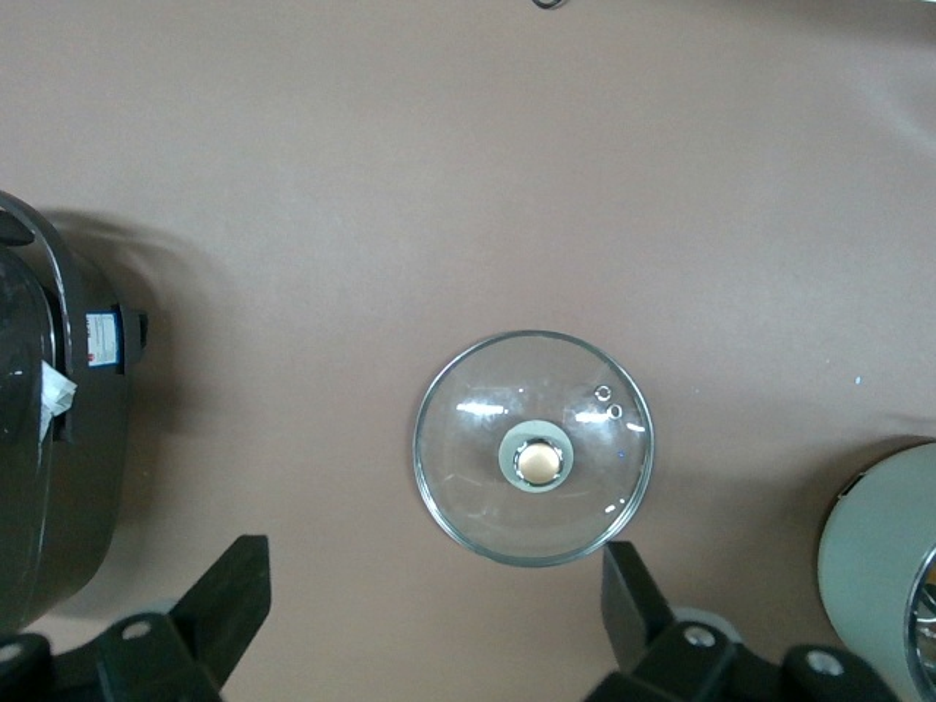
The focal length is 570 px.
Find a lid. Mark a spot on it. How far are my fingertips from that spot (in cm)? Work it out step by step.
Where the fingertips would meet: at (436, 571), depth ≈ 16.4 cm
Lid: at (477, 468), depth ≈ 57.4 cm
Ahead = object depth - fingertip depth = 57.4 - 16.4 = 41.0 cm
Right of the fingertips ≈ 1.5 cm
Down from the fingertips ≈ 5.0 cm
Straight-line distance = √(ahead² + right² + down²) = √(41.0² + 1.5² + 5.0²) = 41.3 cm
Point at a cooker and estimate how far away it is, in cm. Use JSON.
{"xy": [46, 439], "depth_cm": 42.8}
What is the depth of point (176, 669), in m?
0.09
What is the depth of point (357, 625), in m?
0.59
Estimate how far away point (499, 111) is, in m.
0.55
